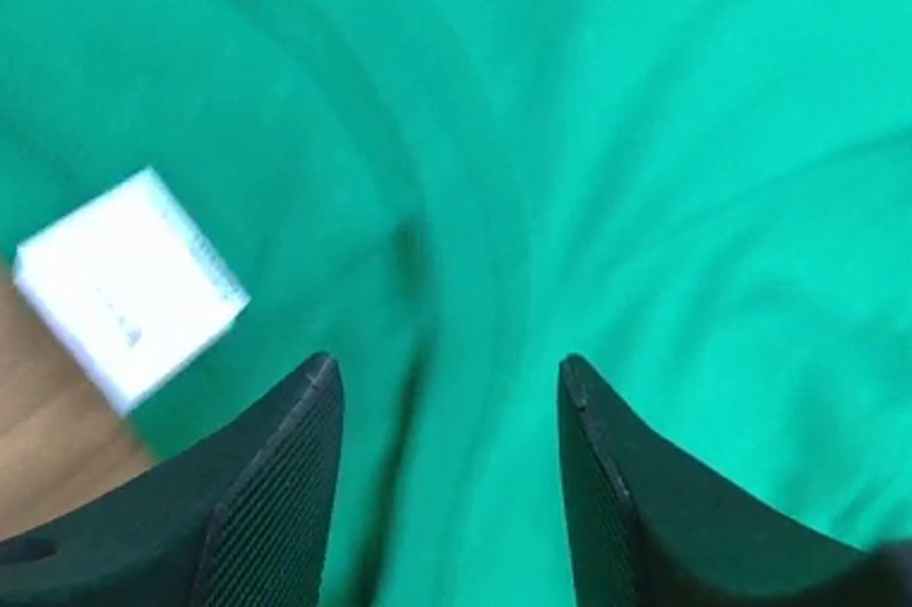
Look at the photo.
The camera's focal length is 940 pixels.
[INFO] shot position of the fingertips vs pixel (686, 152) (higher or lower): lower
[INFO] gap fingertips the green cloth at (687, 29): 13.2 cm
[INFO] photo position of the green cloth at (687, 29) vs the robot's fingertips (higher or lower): higher
